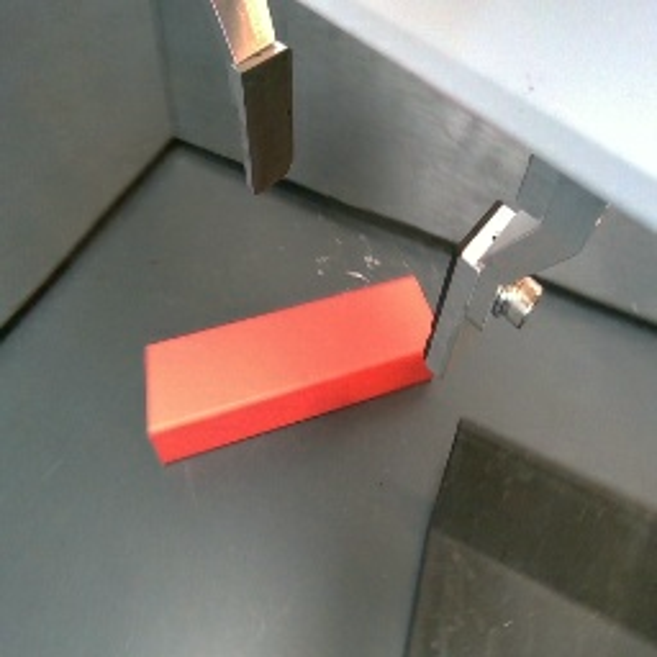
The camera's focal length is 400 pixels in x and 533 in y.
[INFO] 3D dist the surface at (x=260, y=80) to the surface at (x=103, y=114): 212 millimetres
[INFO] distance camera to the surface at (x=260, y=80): 129 millimetres
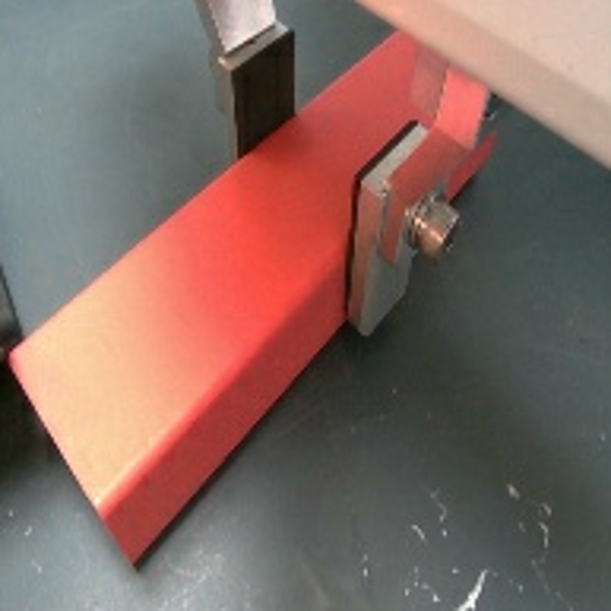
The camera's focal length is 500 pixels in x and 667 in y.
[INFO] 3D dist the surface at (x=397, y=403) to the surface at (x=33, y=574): 97 millimetres
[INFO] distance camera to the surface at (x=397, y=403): 138 millimetres
